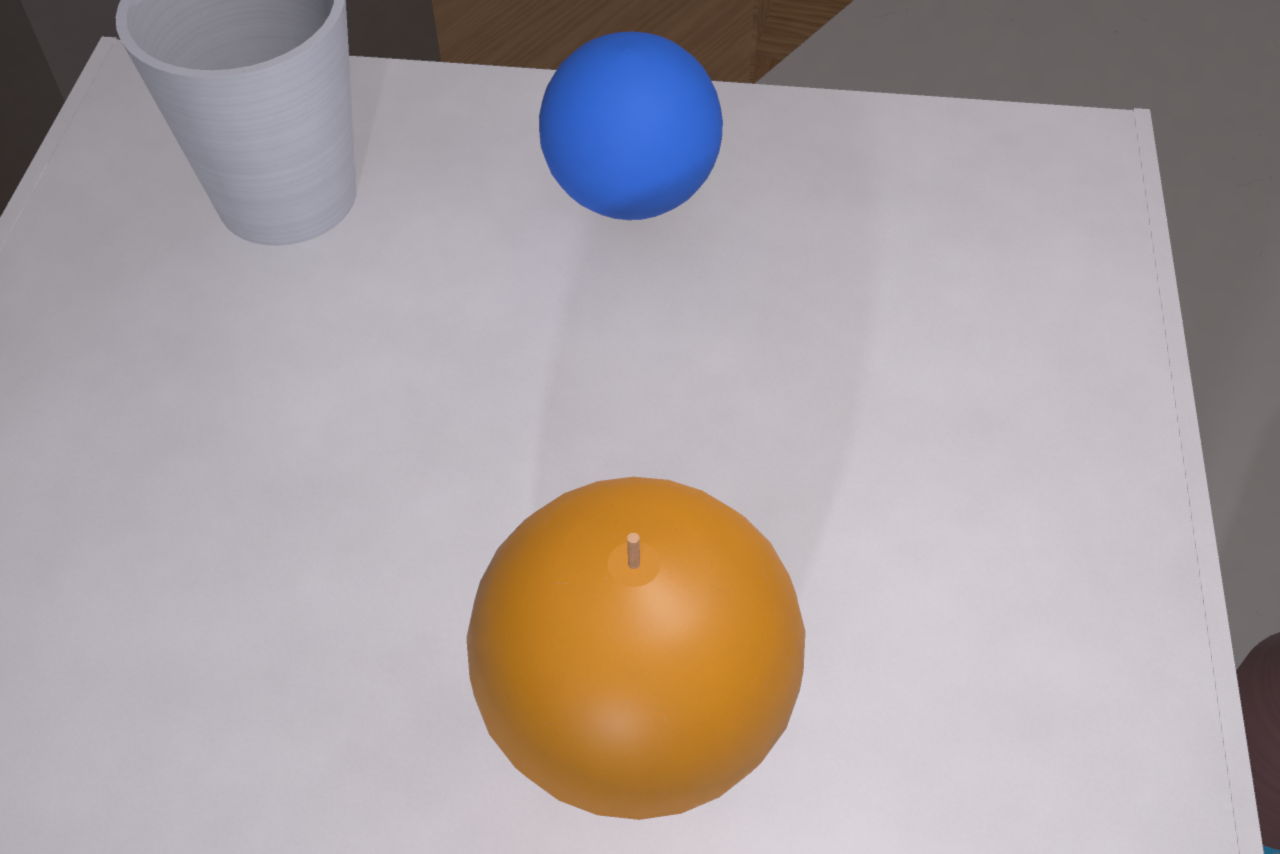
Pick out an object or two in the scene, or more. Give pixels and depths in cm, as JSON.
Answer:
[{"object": "cup", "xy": [257, 114], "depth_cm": 39.3}]

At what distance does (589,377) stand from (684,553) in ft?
0.421

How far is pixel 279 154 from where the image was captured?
40.9 centimetres

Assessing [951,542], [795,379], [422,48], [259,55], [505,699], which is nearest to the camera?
[505,699]

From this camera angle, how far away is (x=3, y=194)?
6.353ft

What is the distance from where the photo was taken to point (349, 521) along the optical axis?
381 millimetres

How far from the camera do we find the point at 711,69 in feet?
8.521

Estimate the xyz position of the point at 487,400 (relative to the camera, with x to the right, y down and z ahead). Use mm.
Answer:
(-45, -8, 405)

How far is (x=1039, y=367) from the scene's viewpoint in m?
0.411

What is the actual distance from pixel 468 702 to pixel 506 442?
81 millimetres

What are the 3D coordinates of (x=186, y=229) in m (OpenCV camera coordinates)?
(-0.148, -0.064, 0.449)

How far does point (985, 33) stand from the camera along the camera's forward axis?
1361 mm

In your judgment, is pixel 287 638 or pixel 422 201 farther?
pixel 422 201

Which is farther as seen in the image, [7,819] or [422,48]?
[422,48]

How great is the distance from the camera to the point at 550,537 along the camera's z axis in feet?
0.978

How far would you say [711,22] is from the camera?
2.682 meters

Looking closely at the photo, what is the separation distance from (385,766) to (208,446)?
0.378 feet

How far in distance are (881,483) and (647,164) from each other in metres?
0.117
